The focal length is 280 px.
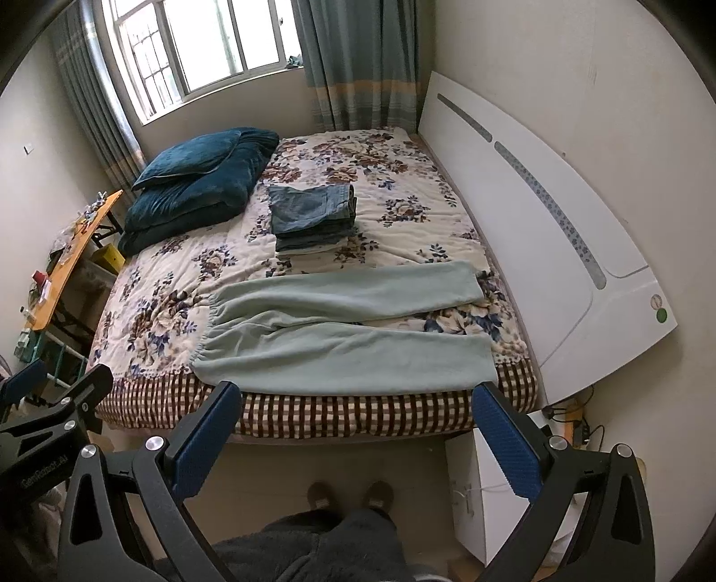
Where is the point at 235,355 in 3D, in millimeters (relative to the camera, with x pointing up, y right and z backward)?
(-155, -364, -765)

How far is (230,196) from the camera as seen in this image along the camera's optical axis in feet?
3.622

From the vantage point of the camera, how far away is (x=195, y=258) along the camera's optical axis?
104.1 cm

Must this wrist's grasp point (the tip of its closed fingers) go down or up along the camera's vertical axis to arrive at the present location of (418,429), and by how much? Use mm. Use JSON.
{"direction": "down", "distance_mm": 287}

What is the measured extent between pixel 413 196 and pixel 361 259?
0.443 meters

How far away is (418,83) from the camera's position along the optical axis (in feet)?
4.455

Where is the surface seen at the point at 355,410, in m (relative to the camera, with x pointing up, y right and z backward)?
(-0.266, -0.001, -0.654)

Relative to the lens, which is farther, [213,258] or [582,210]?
[213,258]

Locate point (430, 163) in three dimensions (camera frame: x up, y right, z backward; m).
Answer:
(0.761, 0.407, -1.312)

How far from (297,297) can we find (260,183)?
2.701 ft

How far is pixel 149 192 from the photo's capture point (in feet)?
3.635

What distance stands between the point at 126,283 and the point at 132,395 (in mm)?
648

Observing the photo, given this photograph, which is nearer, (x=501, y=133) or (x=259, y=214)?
(x=501, y=133)

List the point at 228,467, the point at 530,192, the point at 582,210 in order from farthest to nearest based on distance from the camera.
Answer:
the point at 228,467 → the point at 530,192 → the point at 582,210

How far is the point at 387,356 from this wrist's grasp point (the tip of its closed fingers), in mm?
626

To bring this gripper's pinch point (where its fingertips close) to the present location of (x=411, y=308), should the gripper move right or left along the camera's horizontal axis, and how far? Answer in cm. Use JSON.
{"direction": "right", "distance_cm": 16.7}

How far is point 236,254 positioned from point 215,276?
0.426ft

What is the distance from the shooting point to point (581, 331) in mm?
528

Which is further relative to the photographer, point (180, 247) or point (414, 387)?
point (180, 247)

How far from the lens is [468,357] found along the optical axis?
711 mm

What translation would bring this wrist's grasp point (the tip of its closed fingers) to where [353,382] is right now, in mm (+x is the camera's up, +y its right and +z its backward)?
(-167, -6, -568)

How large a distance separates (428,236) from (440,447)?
2.831 ft

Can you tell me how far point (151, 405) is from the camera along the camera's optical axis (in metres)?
0.678

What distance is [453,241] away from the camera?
38.41 inches

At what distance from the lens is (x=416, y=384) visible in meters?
0.674

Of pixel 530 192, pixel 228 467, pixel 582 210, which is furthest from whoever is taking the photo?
pixel 228 467

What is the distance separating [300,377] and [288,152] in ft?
4.473
